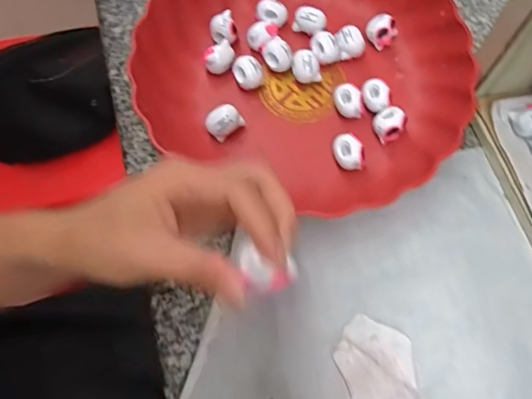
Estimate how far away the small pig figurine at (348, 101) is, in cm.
36.6
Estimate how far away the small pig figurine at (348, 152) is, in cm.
34.7
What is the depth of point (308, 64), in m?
0.37
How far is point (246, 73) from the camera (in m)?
0.36
